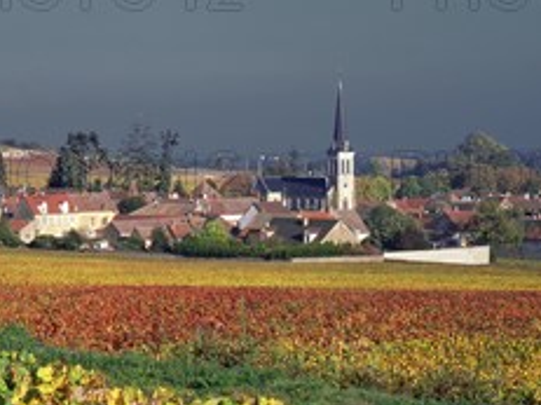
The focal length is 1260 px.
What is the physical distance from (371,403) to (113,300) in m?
15.7

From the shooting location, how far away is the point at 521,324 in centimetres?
2944

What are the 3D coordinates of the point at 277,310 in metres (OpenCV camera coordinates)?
(0.17, 2.70, 31.65)

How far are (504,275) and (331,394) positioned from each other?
147 feet

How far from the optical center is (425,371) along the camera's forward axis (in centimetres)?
2048

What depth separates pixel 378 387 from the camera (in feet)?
66.0

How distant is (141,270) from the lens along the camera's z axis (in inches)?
2275

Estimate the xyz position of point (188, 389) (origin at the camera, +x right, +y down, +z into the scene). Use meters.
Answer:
(-1.20, 2.74, 18.35)

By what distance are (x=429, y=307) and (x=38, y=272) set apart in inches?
984

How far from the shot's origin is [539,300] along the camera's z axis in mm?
35518

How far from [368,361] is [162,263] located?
45.4m

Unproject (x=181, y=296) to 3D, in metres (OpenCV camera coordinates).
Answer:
(-2.41, 2.54, 34.10)

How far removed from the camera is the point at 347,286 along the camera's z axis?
49.3 meters

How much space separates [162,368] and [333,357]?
11.4ft

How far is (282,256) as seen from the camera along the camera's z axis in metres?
77.8

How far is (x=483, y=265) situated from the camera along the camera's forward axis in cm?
7158

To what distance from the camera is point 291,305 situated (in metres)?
33.2

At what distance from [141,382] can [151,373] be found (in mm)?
995
